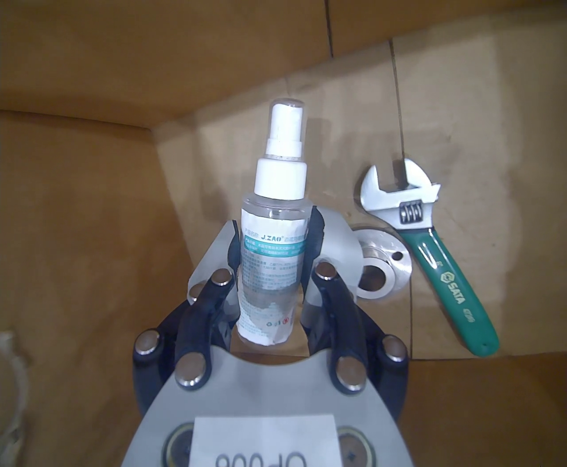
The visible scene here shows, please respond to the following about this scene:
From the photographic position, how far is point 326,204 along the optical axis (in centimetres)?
14.2

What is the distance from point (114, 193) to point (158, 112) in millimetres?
64

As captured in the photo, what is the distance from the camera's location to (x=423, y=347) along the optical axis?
15.1 centimetres

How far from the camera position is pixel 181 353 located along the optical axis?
0.061 metres

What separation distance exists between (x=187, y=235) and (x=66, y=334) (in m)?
0.098

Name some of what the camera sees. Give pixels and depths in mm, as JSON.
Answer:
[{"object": "adjustable wrench", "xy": [436, 265], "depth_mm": 126}, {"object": "metal flange", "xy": [385, 269], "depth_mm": 130}, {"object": "spray bottle", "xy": [277, 194], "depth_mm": 101}]

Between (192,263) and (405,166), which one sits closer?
(405,166)

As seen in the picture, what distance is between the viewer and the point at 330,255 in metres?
0.094

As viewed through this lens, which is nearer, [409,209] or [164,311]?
[409,209]

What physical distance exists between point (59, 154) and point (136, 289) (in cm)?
9.3

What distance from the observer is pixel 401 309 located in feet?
0.490

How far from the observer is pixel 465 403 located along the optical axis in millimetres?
118

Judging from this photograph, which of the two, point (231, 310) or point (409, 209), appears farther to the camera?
point (409, 209)

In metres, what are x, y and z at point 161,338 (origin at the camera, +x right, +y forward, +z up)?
(-0.038, 0.068, -0.036)

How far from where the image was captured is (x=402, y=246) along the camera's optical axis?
13.0 cm

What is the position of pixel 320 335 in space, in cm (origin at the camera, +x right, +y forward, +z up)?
(1.6, 7.5, -3.9)

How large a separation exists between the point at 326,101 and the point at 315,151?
0.029 metres

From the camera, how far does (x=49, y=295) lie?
0.326 ft
